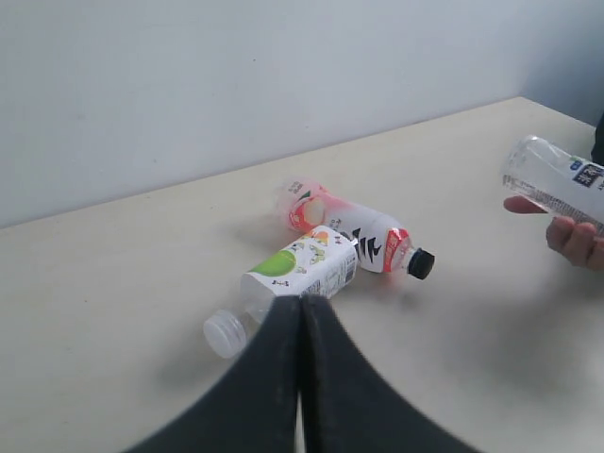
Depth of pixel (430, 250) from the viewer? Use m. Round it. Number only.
0.57

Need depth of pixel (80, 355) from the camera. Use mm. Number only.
435

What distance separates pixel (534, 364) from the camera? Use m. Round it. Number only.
0.44

